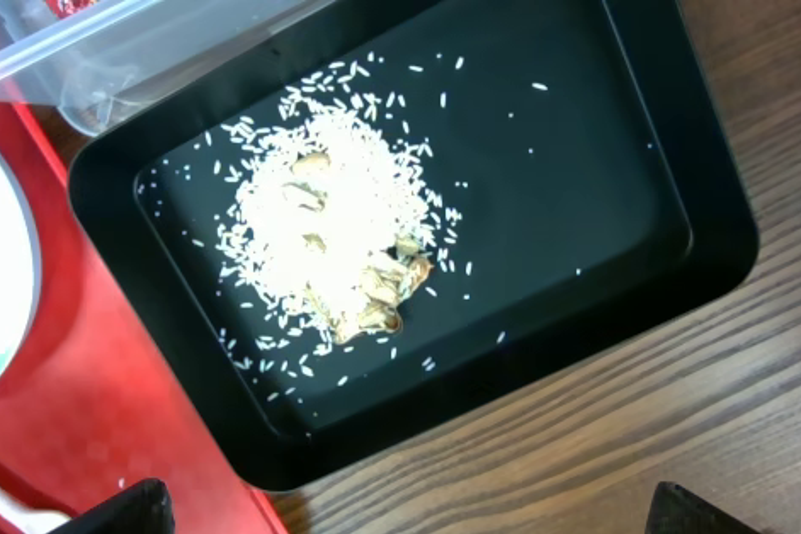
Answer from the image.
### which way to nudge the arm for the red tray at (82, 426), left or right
Left.

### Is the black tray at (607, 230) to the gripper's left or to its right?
For the black tray at (607, 230), it's right.

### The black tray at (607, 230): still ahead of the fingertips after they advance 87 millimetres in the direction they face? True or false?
True.

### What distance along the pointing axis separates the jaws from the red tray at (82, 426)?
Roughly 7.0 inches ahead of the tips.

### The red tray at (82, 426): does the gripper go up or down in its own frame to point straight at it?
It's down.

